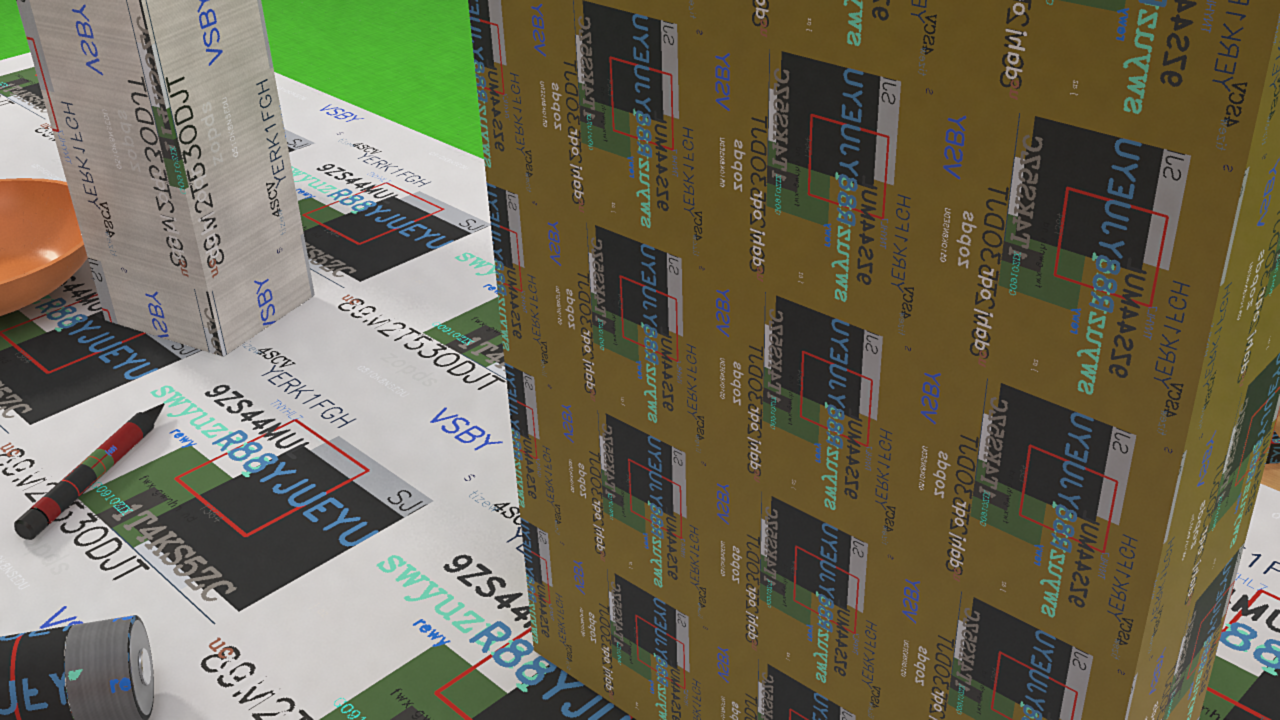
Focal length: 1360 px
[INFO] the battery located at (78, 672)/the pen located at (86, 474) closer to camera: battery
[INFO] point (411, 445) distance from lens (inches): 21.9
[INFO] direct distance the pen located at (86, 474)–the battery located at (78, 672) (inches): 5.5
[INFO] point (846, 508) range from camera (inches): 12.5
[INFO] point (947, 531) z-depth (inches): 11.8
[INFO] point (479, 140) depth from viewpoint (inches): 96.8
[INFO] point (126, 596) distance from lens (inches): 19.0
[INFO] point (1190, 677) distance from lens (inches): 12.6
